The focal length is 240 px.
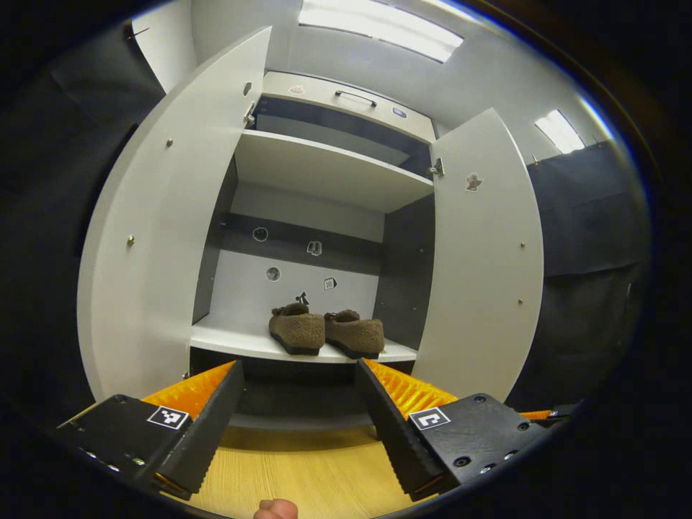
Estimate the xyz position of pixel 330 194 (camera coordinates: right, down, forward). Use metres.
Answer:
(-0.042, -0.220, 0.667)

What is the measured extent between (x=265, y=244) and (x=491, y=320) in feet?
1.939

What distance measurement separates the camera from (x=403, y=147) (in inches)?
24.33

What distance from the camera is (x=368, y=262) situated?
73.3cm

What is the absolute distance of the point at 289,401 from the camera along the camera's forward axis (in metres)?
0.494

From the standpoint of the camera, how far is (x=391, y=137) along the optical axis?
1.900ft

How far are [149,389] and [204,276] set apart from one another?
34.8 centimetres

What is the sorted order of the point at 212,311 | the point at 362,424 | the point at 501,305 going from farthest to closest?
the point at 212,311 → the point at 362,424 → the point at 501,305

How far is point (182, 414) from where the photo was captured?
55 millimetres

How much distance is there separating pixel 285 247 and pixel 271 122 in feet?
1.418

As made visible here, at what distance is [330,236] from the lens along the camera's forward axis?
689 mm

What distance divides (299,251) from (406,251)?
0.307 meters

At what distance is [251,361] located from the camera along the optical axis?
1.892 feet

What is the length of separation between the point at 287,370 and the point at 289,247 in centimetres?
43.0

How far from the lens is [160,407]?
0.054m

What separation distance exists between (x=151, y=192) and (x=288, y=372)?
2.219 ft

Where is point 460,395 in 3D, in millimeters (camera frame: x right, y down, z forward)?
(239, 293, 336)

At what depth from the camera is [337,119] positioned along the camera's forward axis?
0.524 metres

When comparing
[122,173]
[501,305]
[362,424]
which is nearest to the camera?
[122,173]

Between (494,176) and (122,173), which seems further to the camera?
(494,176)

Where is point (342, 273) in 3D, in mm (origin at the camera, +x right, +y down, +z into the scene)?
(-11, 48, 700)

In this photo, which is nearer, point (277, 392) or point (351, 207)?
point (277, 392)
